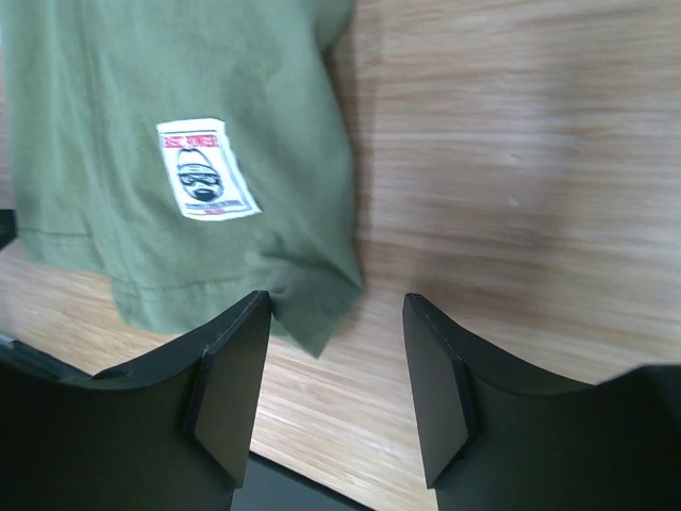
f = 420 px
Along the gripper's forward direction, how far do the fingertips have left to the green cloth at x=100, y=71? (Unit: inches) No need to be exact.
Estimated 3in.

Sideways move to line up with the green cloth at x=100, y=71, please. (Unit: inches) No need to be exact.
4in to the left or so.

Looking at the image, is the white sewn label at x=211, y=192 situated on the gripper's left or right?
Easy: left.

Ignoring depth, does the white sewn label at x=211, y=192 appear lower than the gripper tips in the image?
No.

